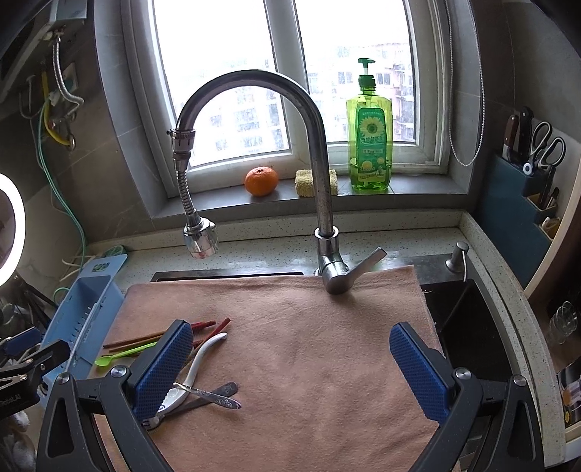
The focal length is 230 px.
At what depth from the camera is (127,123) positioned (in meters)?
0.422

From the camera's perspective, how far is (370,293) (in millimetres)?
317

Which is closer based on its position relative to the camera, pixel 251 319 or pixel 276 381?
pixel 276 381

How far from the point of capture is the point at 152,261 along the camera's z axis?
1.732ft

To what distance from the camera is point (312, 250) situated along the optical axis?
47.6 centimetres

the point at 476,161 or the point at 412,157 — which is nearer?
the point at 476,161

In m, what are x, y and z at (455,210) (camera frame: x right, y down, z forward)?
(0.387, -0.069, 0.450)

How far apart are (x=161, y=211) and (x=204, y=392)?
48.6 centimetres

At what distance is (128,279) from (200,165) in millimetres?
358

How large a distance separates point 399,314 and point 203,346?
10.41 inches

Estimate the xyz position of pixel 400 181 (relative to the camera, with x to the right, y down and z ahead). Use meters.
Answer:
(0.257, -0.132, 0.497)

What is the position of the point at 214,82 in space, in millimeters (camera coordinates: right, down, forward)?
(-83, -171, 209)

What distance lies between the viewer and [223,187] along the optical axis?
0.593 metres

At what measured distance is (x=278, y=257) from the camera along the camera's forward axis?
1.565ft

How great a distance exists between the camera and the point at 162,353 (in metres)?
0.076

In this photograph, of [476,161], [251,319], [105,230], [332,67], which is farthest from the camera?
[105,230]

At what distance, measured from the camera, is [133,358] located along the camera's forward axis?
0.268m

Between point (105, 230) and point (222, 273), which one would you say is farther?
point (105, 230)

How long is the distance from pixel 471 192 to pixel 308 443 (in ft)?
1.892

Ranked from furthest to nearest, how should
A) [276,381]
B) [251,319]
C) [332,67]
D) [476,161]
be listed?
[332,67], [476,161], [251,319], [276,381]

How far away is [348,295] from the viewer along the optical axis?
320mm

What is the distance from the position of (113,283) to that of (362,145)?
22.09 inches

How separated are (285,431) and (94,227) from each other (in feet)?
2.507
